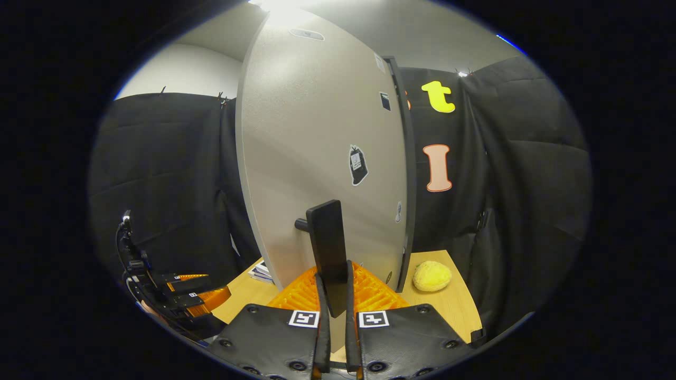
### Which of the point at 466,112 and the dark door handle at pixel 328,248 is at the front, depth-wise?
dark door handle at pixel 328,248

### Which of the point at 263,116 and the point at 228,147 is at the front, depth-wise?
point at 263,116

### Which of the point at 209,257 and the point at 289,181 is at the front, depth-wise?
point at 289,181

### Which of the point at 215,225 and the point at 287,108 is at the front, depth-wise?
point at 287,108

